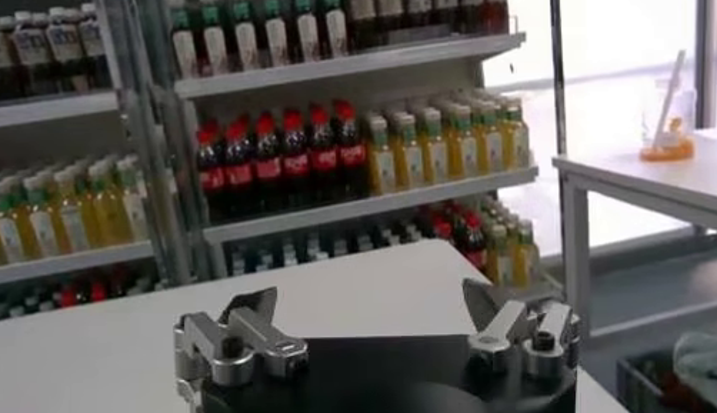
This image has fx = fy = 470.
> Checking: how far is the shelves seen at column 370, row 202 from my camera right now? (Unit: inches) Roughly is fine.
Around 48 in.
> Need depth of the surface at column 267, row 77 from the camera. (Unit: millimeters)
1132 mm or so.
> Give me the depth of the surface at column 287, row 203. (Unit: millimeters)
I'd estimate 1222 mm.
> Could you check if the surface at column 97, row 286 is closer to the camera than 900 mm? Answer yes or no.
no
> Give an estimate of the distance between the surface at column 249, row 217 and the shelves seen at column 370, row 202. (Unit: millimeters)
Approximately 309 mm.
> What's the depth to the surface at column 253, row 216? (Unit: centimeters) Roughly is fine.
The camera is 120 cm from the surface at column 253, row 216.
